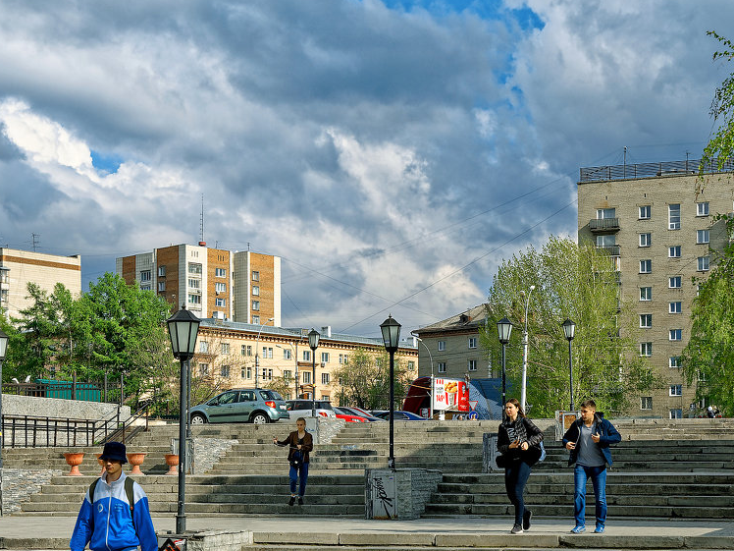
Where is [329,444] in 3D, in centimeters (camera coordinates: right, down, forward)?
(-114, 508, 3192)

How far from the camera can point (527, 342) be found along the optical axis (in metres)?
55.0

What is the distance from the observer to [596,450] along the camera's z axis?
13952 millimetres

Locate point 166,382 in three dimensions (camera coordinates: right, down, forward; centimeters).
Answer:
(-1242, 662, 6573)

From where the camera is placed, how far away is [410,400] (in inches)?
2133

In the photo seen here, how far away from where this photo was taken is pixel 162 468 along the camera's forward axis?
26366 millimetres

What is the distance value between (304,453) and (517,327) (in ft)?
121

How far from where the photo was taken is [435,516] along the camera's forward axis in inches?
756

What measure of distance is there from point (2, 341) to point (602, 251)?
41.6m

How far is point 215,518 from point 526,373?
123 ft

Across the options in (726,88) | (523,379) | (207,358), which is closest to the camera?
(726,88)

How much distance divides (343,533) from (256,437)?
19.1 m

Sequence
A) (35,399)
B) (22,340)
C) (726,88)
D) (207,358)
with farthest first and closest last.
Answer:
1. (207,358)
2. (22,340)
3. (35,399)
4. (726,88)

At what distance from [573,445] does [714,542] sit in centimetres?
231

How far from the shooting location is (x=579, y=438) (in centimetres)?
1402

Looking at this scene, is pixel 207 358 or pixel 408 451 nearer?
pixel 408 451

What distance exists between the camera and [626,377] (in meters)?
60.1

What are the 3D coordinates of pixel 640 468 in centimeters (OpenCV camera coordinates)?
(614, 434, 2383)

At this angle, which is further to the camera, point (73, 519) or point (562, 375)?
point (562, 375)

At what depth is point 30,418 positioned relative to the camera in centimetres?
3178

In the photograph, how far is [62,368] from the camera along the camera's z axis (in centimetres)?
6328

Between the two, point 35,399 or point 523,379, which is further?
point 523,379

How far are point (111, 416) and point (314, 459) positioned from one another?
18.7 metres
